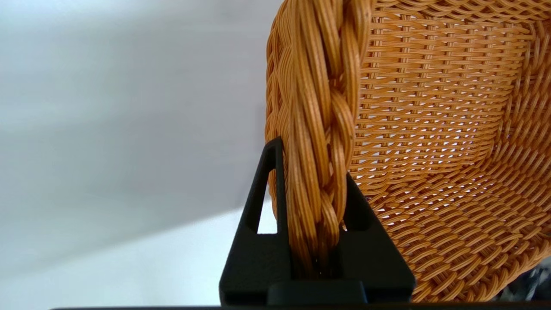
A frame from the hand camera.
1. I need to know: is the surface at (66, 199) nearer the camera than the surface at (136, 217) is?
Yes
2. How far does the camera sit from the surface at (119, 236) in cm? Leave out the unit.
25.3
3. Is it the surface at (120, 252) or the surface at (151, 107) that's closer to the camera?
surface at (151, 107)
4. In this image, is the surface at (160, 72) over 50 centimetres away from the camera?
No
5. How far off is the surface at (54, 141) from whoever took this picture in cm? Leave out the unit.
19.9
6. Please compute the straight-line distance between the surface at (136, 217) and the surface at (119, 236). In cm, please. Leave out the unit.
2.3
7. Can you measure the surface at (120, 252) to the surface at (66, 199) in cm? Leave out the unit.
7.3
